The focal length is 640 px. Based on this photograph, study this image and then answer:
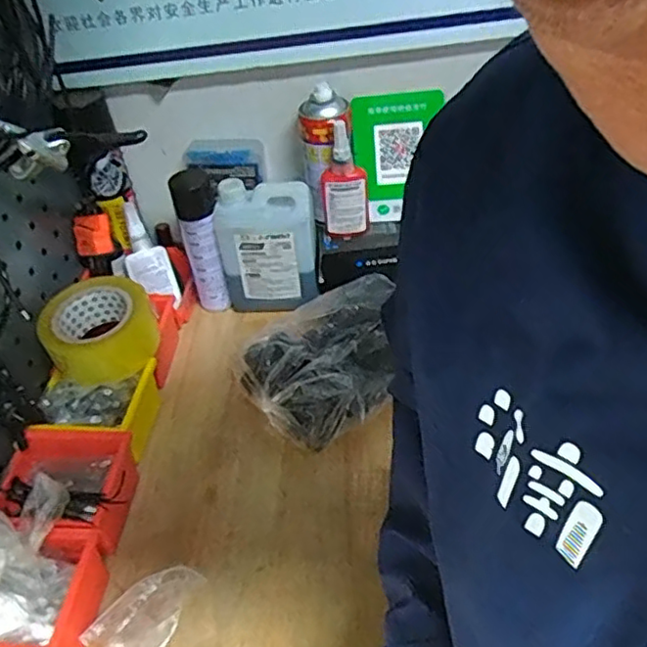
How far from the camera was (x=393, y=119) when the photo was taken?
0.773m

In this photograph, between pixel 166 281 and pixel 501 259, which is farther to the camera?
pixel 166 281

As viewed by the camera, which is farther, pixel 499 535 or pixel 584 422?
pixel 499 535

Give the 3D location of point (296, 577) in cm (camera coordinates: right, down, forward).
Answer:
(-2.6, 23.5, 59.7)

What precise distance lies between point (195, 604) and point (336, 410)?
22.8cm

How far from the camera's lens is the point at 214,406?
29.71 inches

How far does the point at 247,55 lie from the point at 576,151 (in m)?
0.572

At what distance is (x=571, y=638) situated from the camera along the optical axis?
234mm

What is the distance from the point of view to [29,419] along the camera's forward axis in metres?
0.652

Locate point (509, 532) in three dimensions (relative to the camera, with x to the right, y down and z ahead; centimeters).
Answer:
(7.3, 8.2, 25.6)

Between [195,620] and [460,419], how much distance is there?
402 mm

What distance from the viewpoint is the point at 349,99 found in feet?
2.457

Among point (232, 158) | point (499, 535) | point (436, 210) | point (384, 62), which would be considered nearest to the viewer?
point (499, 535)

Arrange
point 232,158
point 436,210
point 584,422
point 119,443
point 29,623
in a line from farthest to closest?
point 232,158
point 119,443
point 29,623
point 436,210
point 584,422

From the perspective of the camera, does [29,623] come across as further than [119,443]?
No

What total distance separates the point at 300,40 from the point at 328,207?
7.69 inches

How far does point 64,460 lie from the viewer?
0.660 meters

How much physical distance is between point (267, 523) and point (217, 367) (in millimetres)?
222

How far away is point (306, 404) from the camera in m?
0.668

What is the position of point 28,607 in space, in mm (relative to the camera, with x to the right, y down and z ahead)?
(-244, 235, 530)

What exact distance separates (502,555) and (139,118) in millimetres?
689

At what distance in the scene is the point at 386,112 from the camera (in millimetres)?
766

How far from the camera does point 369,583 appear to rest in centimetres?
58.5
